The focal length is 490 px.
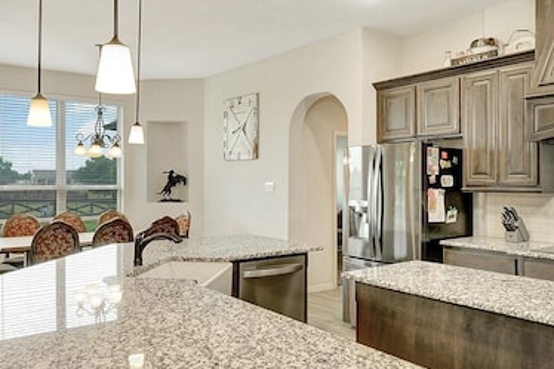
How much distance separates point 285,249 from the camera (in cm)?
317

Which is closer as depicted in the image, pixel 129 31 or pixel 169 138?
pixel 129 31

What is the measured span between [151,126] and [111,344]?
21.0 feet

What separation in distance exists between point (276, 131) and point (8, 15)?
2939mm

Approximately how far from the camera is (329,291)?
597 cm

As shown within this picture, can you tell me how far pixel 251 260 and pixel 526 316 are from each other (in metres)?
1.65

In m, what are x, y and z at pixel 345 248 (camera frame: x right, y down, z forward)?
(0.65, 0.61, 4.63)

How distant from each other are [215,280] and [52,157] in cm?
506

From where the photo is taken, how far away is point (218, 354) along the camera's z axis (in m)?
1.17

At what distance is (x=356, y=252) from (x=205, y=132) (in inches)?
139

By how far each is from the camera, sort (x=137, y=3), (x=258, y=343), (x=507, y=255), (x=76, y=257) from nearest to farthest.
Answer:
(x=258, y=343) → (x=76, y=257) → (x=507, y=255) → (x=137, y=3)

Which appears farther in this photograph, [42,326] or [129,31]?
[129,31]

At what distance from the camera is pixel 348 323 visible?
4567 millimetres

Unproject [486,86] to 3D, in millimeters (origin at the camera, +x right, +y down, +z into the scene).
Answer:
(1699, -792, 3989)

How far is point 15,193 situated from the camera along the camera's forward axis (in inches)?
255

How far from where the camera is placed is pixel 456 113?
4201 millimetres

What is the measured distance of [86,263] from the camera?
8.15 feet

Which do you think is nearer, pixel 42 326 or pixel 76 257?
pixel 42 326

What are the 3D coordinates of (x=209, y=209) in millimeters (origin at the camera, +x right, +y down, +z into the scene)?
(-981, 368, 7080)

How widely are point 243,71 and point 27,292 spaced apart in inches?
196

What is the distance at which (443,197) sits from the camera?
4121mm

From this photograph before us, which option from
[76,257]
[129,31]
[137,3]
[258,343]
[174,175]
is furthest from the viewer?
[174,175]

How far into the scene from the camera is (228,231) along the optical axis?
22.0 feet
